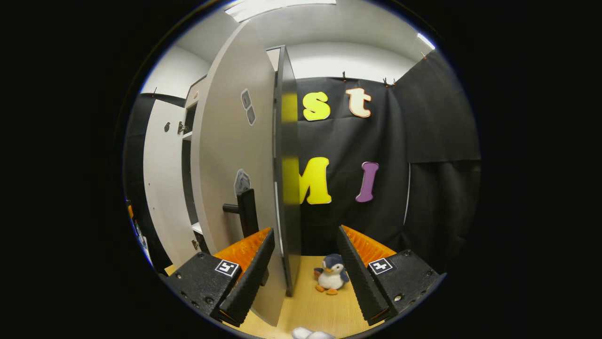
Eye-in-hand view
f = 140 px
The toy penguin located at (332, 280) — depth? Depth: 425mm.
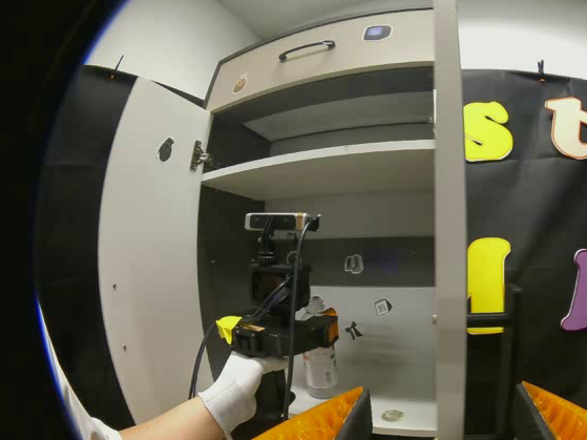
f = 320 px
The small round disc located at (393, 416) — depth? Depth: 410mm.
